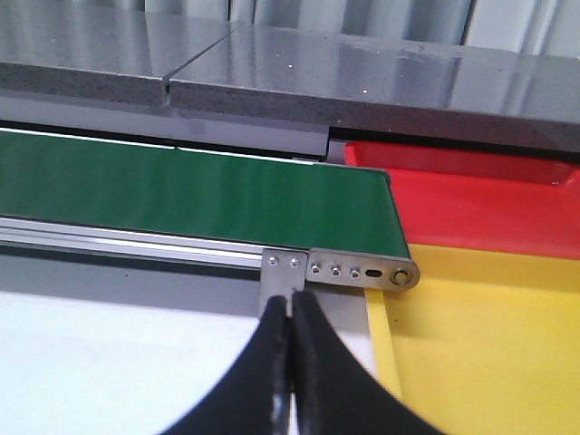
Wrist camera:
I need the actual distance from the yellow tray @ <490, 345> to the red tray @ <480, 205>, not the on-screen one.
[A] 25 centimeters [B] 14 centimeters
[A]
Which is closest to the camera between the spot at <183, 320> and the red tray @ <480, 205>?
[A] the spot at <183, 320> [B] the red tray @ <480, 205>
[A]
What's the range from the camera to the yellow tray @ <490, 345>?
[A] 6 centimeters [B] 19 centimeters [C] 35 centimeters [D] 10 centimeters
[C]
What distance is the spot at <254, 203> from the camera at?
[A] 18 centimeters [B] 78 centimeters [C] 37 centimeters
[C]
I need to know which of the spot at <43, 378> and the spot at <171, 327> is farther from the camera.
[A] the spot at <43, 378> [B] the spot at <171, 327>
[B]
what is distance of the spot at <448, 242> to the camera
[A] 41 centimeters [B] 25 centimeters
[A]
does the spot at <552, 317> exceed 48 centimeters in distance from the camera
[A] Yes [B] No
[B]
